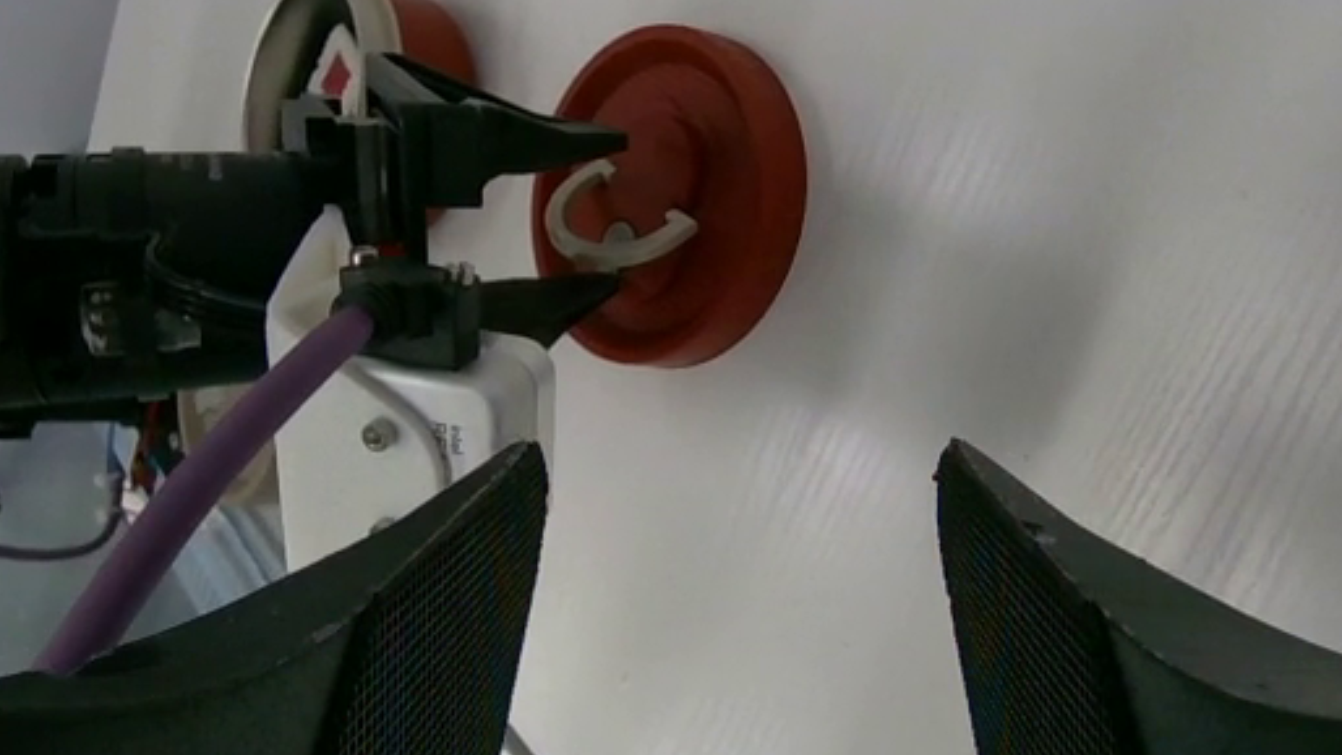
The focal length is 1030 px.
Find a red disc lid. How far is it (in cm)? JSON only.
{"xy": [716, 155], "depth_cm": 33.0}
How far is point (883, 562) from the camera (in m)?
0.294
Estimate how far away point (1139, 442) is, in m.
0.248
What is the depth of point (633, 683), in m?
0.359
